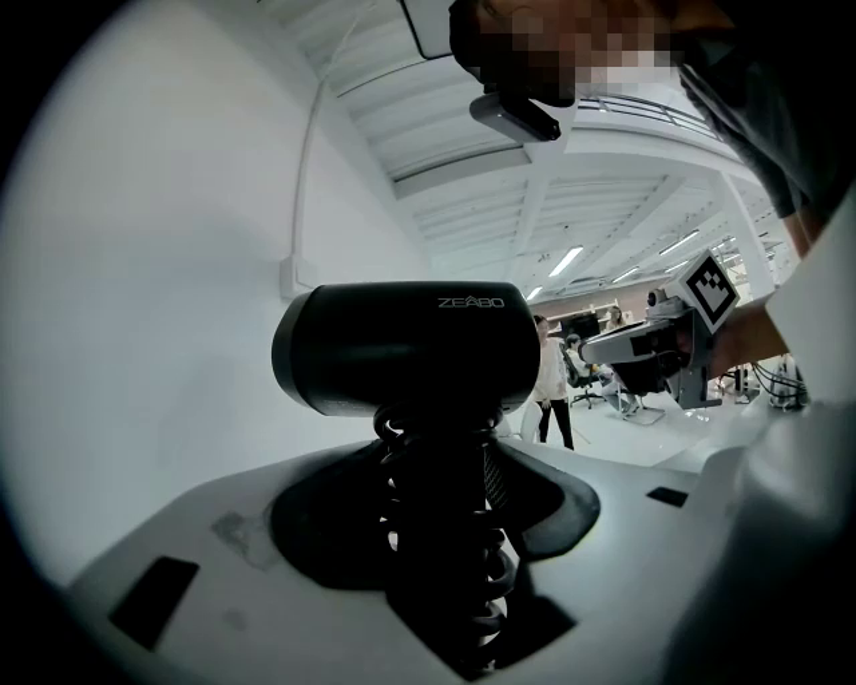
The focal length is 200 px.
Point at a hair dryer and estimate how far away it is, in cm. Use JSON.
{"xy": [408, 351], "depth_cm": 9.6}
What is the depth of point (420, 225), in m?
1.951
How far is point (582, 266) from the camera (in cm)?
359.9
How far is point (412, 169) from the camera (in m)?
1.233
